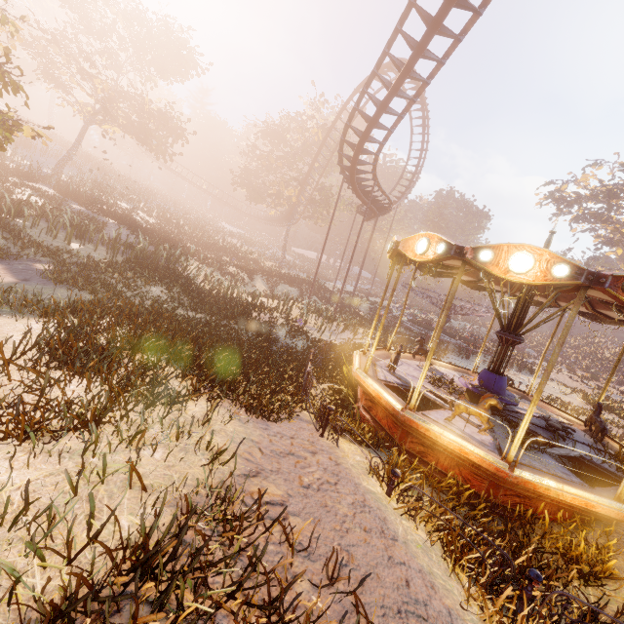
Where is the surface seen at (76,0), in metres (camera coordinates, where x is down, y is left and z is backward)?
(-22.40, 16.93, -22.44)

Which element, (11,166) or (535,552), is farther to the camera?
(11,166)

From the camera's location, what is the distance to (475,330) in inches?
1965

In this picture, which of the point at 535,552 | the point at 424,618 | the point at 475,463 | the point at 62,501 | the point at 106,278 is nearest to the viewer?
the point at 62,501

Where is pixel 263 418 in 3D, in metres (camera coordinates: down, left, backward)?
(2.16, 0.98, -6.31)

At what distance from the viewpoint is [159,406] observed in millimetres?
4742

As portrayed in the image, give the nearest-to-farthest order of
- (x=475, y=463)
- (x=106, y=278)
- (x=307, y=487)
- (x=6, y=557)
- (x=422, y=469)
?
(x=6, y=557)
(x=307, y=487)
(x=475, y=463)
(x=422, y=469)
(x=106, y=278)

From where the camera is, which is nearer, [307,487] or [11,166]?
[307,487]

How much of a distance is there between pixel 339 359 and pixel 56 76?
30099 mm

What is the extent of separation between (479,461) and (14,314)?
9.22 metres

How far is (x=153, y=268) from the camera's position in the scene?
14.2m

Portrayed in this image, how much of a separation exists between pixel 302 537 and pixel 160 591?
5.15 feet

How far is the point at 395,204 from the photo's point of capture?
3650cm

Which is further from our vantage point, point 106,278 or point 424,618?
point 106,278

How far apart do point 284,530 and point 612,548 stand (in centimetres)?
563

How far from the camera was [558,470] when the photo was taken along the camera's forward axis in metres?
6.26

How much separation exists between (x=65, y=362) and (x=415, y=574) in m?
5.57

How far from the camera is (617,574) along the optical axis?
4.91 m

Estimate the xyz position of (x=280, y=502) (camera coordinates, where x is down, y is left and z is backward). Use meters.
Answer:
(2.38, 0.40, -3.90)

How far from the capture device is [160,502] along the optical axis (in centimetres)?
316

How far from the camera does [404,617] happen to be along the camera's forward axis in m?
2.99

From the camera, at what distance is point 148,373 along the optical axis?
557cm

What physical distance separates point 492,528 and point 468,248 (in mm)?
4908
